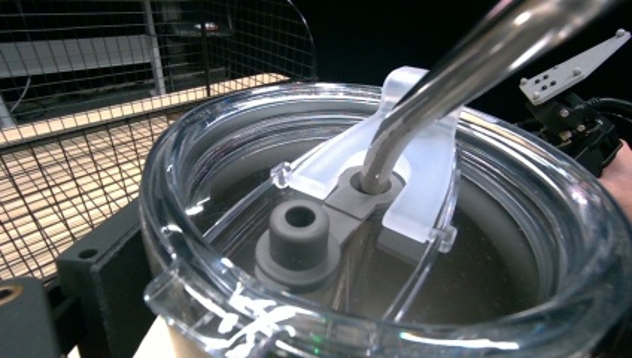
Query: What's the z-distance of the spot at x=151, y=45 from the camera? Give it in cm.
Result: Somewhere near 194.5 cm.
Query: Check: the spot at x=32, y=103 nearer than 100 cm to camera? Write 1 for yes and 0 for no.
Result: 0
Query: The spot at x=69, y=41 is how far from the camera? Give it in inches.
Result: The spot at x=69, y=41 sits about 66.3 in away.
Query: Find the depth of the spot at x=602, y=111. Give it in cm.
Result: Around 29.1 cm.
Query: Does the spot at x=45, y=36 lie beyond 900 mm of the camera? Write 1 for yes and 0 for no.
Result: 1
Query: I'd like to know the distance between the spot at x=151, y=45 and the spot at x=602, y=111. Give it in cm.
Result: Just about 220.9 cm.
